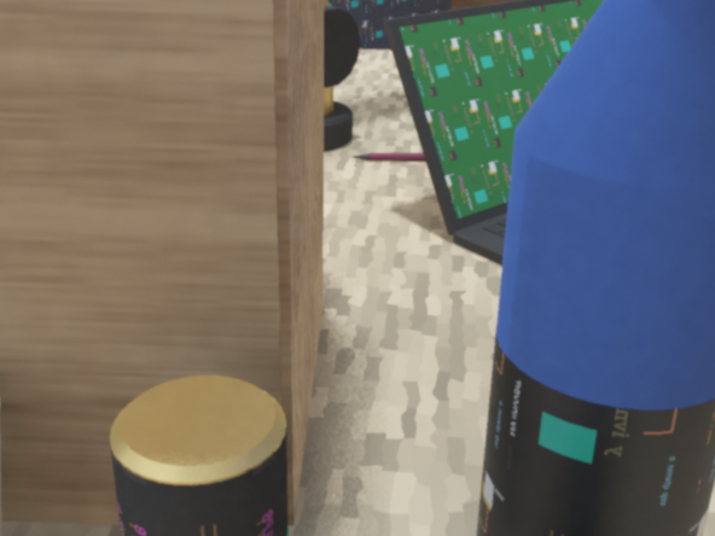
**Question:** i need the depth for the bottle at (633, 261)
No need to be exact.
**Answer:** ~27 cm

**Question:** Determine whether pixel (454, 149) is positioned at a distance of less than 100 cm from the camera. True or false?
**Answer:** true

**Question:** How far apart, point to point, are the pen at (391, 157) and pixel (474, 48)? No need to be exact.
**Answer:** ~18 cm

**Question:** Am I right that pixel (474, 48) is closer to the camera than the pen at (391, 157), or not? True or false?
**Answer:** true

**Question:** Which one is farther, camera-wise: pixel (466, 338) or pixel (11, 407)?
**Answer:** pixel (466, 338)

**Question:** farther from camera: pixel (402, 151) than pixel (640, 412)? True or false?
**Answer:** true

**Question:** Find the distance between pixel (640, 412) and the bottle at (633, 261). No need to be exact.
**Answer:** ~5 cm

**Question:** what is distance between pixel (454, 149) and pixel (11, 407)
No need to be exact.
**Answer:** ~47 cm

